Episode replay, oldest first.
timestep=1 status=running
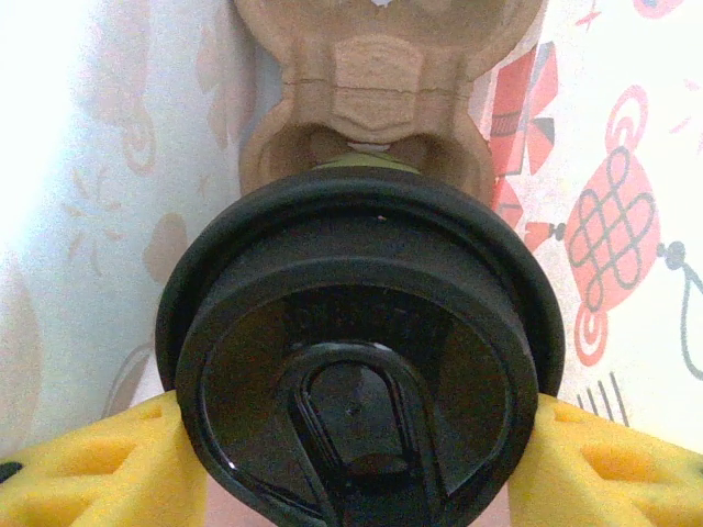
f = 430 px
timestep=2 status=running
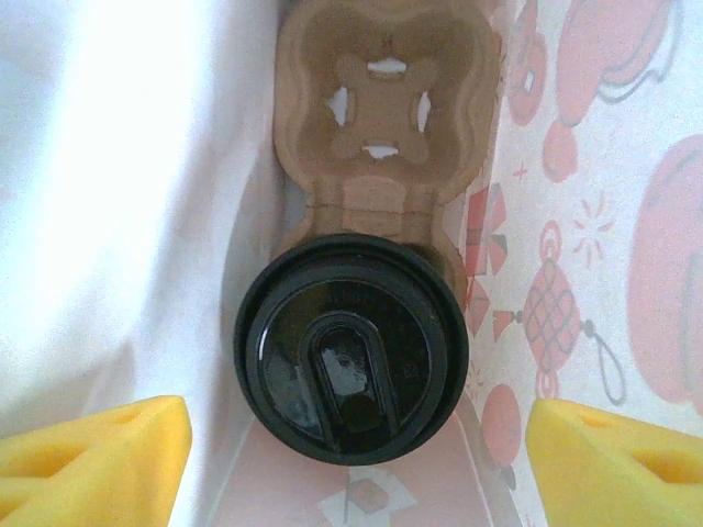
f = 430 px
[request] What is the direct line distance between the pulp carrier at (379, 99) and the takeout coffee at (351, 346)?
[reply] Measured point to point, the pulp carrier at (379, 99) and the takeout coffee at (351, 346) are 156 mm apart.
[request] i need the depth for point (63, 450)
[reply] The distance from the camera to point (63, 450) is 70 mm.
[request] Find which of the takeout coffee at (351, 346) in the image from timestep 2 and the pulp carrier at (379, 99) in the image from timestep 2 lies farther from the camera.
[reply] Between the takeout coffee at (351, 346) in the image from timestep 2 and the pulp carrier at (379, 99) in the image from timestep 2, the object deeper in the scene is the pulp carrier.
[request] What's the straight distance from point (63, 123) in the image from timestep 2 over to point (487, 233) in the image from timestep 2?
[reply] As the crow flies, point (63, 123) in the image from timestep 2 to point (487, 233) in the image from timestep 2 is 175 mm.
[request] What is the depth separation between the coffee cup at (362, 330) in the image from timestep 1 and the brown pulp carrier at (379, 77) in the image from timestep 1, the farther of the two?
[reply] The camera's distance to the brown pulp carrier at (379, 77) in the image from timestep 1 is greater than its distance to the coffee cup at (362, 330) in the image from timestep 1 by 80 mm.
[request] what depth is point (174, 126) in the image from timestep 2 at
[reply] Point (174, 126) in the image from timestep 2 has a depth from the camera of 110 mm.
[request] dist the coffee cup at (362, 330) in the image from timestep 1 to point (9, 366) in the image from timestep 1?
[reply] The Euclidean distance from the coffee cup at (362, 330) in the image from timestep 1 to point (9, 366) in the image from timestep 1 measures 56 mm.
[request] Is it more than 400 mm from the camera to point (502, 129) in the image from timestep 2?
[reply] no
